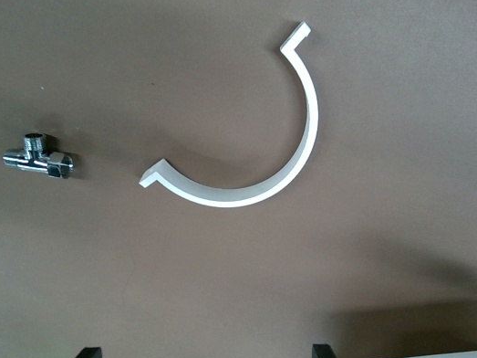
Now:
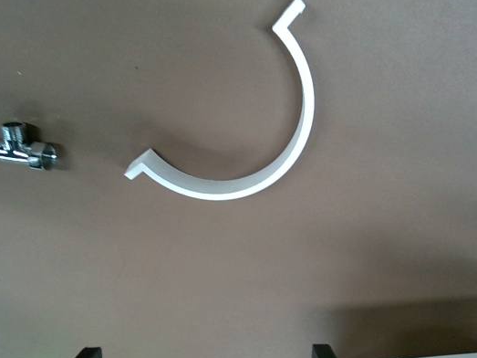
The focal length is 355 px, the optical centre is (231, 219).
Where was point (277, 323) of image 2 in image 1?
[280, 326]
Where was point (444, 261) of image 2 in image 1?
[439, 265]
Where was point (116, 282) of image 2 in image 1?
[125, 287]
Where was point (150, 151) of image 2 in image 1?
[163, 161]
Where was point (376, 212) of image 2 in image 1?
[374, 219]
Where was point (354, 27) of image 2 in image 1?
[354, 49]
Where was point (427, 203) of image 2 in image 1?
[422, 210]
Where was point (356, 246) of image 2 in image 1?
[356, 251]
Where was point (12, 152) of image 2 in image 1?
[32, 161]
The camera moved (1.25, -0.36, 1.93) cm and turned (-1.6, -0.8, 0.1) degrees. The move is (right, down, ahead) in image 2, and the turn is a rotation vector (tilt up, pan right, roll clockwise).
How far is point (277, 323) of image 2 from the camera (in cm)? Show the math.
Match in image 1: (280, 326)
Lens distortion: small
With the camera's turn undone = (280, 326) rotated by (1.6, 0.8, -0.1) degrees = (285, 315)
Disparity in x = 285 − 277 = 8 px, too small to triangulate
Depth by eye ≈ 42.8 cm
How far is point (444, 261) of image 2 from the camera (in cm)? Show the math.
Match in image 1: (439, 265)
Lens distortion: small
With the camera's turn undone = (439, 265) rotated by (1.6, 0.8, -0.1) degrees = (445, 255)
Disparity in y = 255 − 261 = -6 px, too small to triangulate
Depth by eye ≈ 35.9 cm
